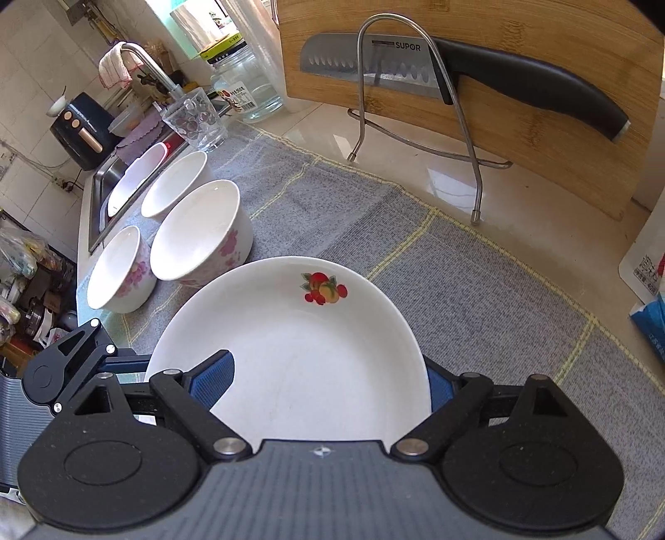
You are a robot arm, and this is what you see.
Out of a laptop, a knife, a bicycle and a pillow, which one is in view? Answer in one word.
Knife
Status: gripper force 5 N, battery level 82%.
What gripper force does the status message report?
The reported gripper force is 5 N.
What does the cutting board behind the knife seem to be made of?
It seems to be made of wood or bamboo.
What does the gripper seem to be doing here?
It seems to be picking up or setting down a white dish on the counter.
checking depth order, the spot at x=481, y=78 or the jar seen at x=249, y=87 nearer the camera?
spot at x=481, y=78
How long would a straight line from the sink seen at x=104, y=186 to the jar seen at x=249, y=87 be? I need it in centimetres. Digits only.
77.1
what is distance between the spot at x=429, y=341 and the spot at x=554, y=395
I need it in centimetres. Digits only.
12.5
